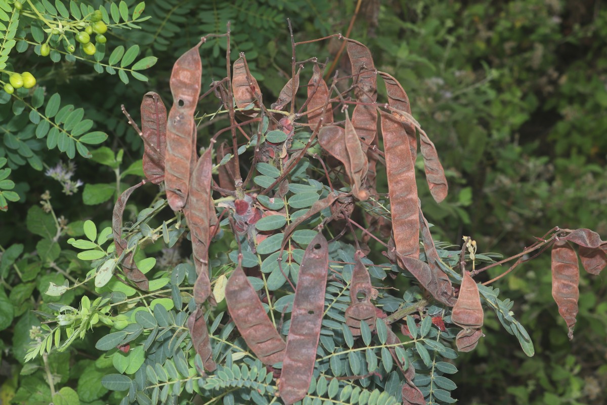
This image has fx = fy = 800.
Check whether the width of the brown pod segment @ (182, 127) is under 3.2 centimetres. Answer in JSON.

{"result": true}

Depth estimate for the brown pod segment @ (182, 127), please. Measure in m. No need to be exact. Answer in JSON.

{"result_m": 0.46}

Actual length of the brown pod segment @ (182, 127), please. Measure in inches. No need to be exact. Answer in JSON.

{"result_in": 4}

